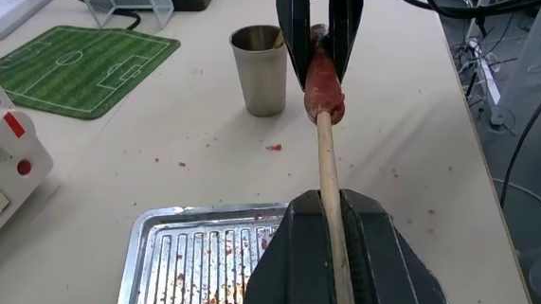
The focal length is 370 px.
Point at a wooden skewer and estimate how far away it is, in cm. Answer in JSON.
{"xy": [329, 185], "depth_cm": 9.3}
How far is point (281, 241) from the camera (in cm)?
7.4
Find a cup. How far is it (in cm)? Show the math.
Location: (260, 62)
Endpoints: (253, 26), (274, 114)
Span in the image = √((274 − 253)² + (114 − 26)²) = 90 px
Physical span ≈ 9.4 cm
Distance = focal length × physical span / span in the image = 370 × 9.4 / 90 = 38.6 cm
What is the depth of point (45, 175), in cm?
31.8
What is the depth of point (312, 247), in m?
0.068
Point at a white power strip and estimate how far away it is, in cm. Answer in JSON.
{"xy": [17, 9], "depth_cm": 61.1}
